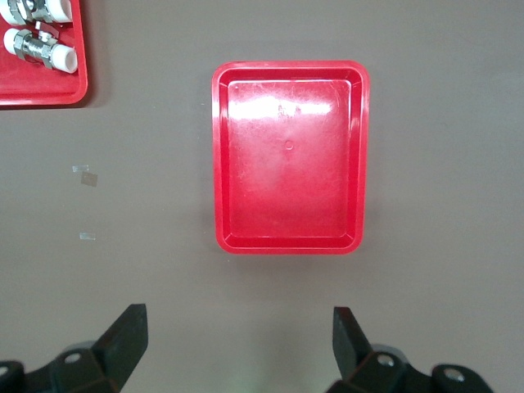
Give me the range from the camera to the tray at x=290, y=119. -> About 56.1 centimeters.
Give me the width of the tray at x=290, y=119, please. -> About 26.0 centimeters.
